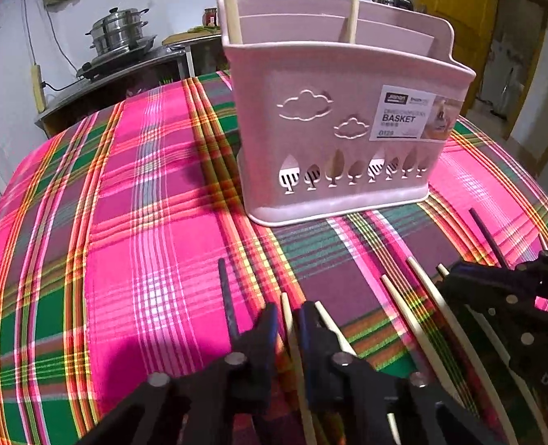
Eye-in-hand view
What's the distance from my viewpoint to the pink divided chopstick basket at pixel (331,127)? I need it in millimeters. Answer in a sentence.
In camera coordinates, the pink divided chopstick basket at pixel (331,127) has a depth of 118 millimeters.
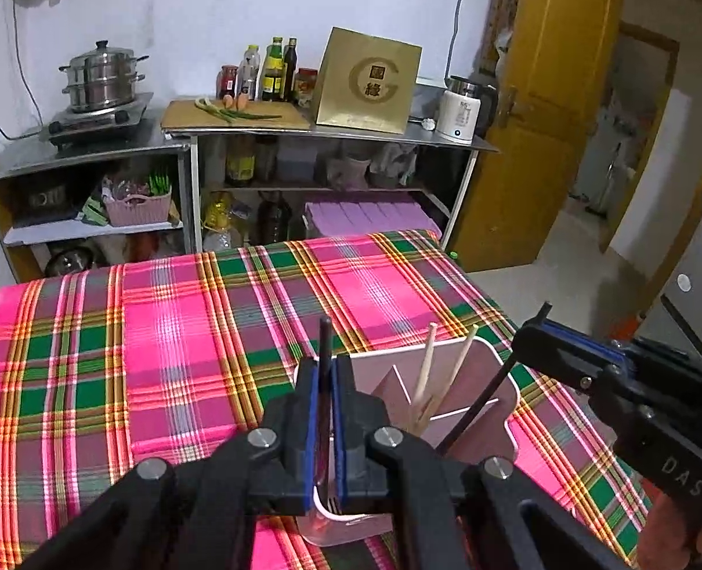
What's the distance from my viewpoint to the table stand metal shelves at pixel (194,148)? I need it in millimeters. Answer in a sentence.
In camera coordinates, the table stand metal shelves at pixel (194,148) has a depth of 904 millimeters.
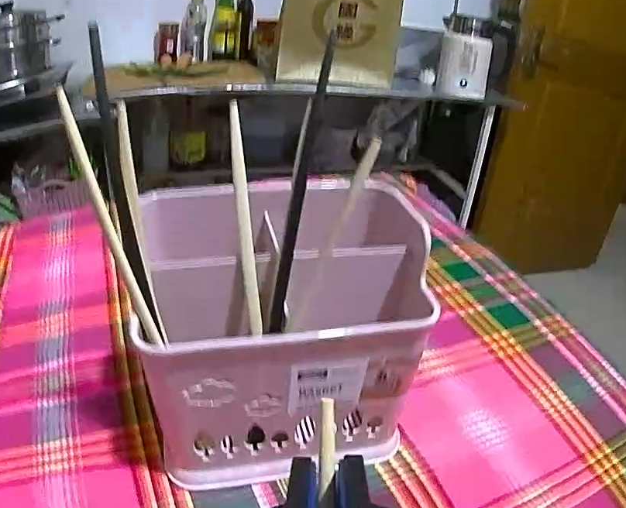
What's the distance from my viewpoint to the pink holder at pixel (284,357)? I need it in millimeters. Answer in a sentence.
In camera coordinates, the pink holder at pixel (284,357) has a depth of 211 millimeters.
